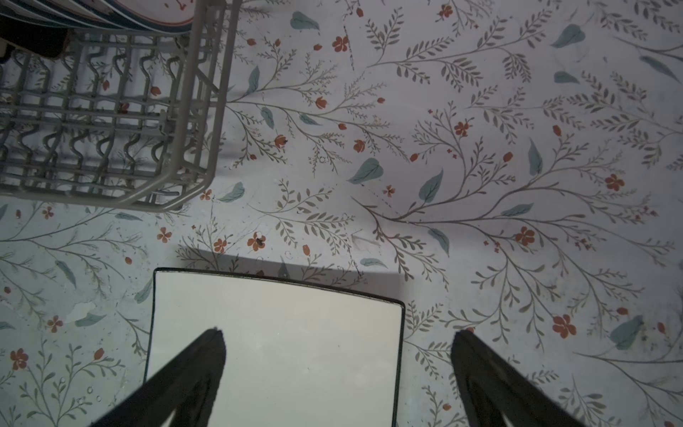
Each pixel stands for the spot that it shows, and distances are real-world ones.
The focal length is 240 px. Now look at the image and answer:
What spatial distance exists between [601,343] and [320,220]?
0.258m

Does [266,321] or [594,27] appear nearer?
[266,321]

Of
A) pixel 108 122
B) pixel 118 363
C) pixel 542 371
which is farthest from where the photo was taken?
pixel 108 122

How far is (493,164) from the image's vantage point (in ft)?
0.722

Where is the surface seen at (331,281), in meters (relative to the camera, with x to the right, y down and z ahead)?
(-0.007, 0.063, 0.219)

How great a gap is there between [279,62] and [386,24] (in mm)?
113

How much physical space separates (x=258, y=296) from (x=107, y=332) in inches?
6.26

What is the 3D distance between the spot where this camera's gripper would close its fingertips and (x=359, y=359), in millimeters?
125

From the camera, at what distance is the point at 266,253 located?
0.739ft

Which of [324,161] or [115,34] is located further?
[115,34]

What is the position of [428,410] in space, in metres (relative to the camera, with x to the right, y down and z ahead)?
(0.076, 0.162, 0.204)

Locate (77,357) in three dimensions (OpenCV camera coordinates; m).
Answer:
(-0.250, 0.134, 0.228)

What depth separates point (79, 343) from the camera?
22.9 centimetres

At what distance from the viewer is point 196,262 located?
229mm

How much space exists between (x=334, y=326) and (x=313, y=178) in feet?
0.408

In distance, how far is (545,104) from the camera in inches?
8.74

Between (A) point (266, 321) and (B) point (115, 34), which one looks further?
(B) point (115, 34)

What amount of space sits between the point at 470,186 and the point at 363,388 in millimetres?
189

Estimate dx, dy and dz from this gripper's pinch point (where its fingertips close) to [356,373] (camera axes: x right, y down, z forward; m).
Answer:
(0.015, 0.078, 0.104)

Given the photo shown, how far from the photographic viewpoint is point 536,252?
0.690 ft

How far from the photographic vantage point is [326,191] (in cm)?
22.7

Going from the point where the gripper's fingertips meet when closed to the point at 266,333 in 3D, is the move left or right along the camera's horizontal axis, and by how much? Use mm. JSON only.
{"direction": "left", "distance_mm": 61}

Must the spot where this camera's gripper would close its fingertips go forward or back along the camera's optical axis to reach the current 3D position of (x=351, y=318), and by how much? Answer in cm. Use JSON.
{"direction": "forward", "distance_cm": 10.3}

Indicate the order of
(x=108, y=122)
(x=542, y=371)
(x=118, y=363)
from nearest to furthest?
1. (x=542, y=371)
2. (x=118, y=363)
3. (x=108, y=122)

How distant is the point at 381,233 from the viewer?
221 millimetres

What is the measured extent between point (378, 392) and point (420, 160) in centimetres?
19.0

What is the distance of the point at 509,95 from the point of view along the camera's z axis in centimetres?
22.5
